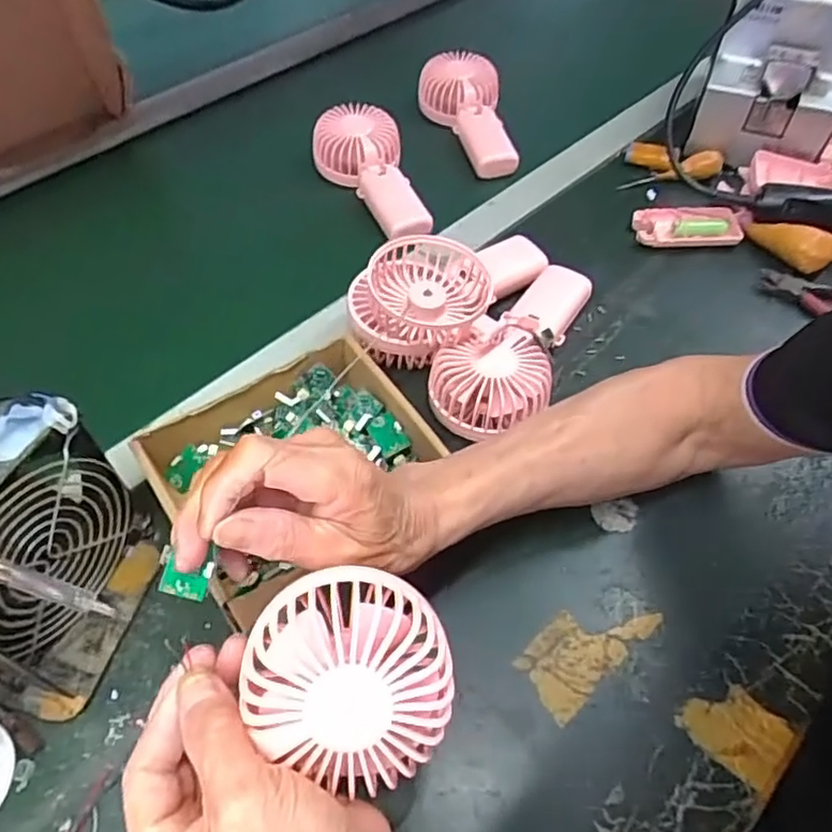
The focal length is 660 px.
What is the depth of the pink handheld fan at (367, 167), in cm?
66.1
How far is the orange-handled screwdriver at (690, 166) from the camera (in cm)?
67.1
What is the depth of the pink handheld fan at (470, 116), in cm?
71.9
